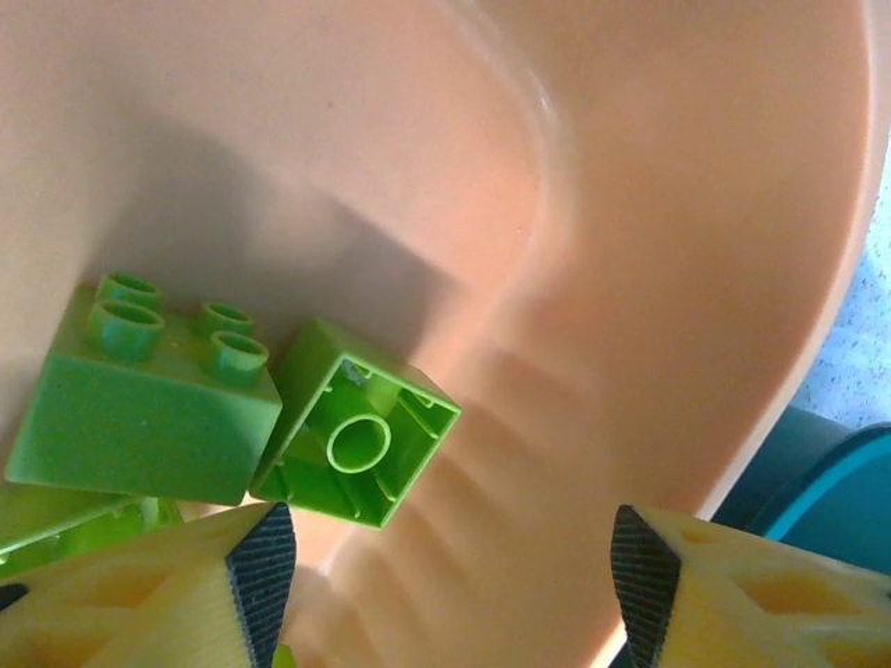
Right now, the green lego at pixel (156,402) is 5.2 cm from the gripper tips.
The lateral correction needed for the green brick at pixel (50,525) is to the left.
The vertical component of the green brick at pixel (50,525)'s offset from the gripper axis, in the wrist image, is 0.9 cm up.
